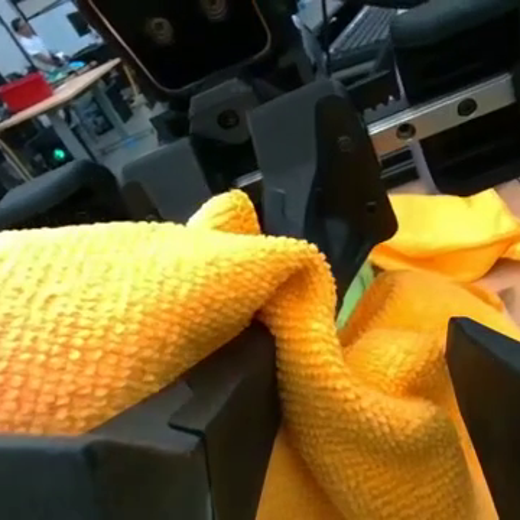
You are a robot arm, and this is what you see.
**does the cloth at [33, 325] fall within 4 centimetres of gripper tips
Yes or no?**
no

